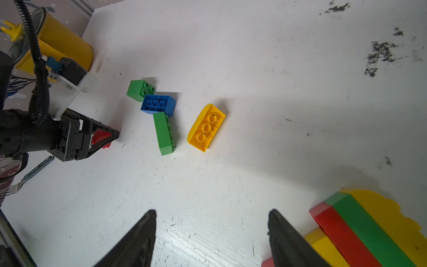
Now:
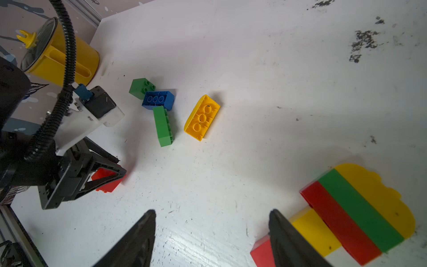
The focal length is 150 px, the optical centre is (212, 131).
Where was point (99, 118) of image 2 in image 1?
moved
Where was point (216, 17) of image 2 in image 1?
[220, 16]
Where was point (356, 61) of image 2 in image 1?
[372, 75]
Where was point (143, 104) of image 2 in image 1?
[142, 108]
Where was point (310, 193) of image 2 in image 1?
[322, 217]
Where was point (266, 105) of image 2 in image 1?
[274, 116]
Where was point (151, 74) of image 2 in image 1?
[150, 74]
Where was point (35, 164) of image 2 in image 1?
moved
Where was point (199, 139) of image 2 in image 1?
[203, 150]
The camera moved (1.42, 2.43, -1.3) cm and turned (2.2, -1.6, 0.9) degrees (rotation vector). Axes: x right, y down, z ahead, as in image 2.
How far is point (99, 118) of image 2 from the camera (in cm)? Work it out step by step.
Same point in image 1: it moved, so can't triangulate
Estimated depth ≈ 21.0 cm
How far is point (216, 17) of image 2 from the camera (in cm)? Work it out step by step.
Same point in image 1: (220, 16)
Lens distortion: small, but non-square pixels can throw off triangulation
Estimated depth ≈ 33.2 cm
